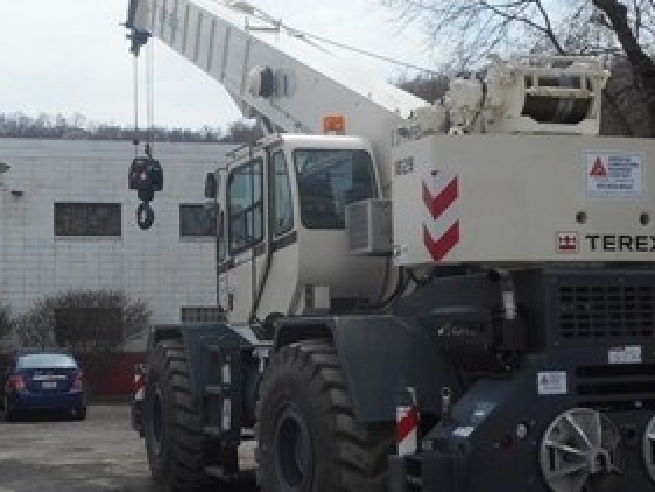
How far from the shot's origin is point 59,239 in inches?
1356

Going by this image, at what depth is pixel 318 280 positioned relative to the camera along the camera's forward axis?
987 centimetres

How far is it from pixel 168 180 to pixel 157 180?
22.2 m

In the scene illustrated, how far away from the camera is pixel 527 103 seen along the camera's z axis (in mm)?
8585

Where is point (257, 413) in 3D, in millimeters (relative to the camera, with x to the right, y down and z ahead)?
(-528, 1262, 9240)

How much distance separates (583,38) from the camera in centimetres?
2578

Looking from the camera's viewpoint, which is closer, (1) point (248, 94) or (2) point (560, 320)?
(2) point (560, 320)

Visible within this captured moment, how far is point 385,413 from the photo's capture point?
7.96 meters

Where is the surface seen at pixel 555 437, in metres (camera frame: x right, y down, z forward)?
(1.34, 1.13, 7.48)

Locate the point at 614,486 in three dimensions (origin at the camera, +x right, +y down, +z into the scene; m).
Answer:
(1.70, 1.44, 7.62)

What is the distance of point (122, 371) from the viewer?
33.7 m

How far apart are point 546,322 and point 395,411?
1119mm

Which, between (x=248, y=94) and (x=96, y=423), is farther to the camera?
(x=96, y=423)

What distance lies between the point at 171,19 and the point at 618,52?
42.9 feet

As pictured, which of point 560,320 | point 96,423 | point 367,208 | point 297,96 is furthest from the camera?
point 96,423

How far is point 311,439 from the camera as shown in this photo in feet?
27.1

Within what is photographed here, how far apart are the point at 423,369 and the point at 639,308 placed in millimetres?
1400

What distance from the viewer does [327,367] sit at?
8274 mm

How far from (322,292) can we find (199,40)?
194 inches

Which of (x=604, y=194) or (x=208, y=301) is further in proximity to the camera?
(x=208, y=301)

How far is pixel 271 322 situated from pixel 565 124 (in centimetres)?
309

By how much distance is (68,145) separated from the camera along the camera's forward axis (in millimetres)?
34780

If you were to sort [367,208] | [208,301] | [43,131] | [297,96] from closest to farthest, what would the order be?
1. [367,208]
2. [297,96]
3. [208,301]
4. [43,131]
